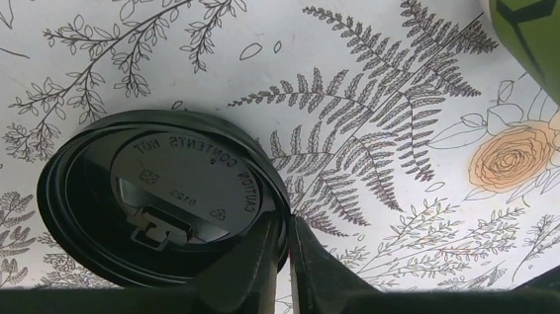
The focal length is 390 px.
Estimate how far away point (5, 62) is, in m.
0.125
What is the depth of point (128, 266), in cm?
16.6
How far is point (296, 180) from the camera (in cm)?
17.2
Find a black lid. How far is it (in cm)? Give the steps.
Position in the image: (152, 193)
Opposite edges: (42, 215), (279, 178)
Span in the image = sqrt((279 - 42)^2 + (215 - 178)^2) = 240 px
Physical span: about 9.1 cm
Distance = focal length * physical span / span in the image = 390 * 9.1 / 240 = 14.8 cm
